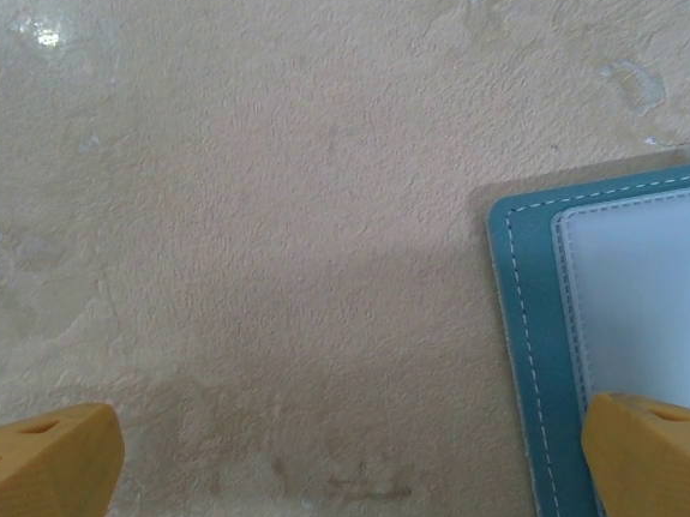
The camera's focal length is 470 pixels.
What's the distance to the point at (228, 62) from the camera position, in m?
0.109 meters
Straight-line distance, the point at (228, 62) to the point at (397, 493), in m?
0.106 meters
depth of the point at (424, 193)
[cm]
10.5 centimeters
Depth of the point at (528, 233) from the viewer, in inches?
3.9 inches
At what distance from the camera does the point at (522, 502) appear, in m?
0.102 meters
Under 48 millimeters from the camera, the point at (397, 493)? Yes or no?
no
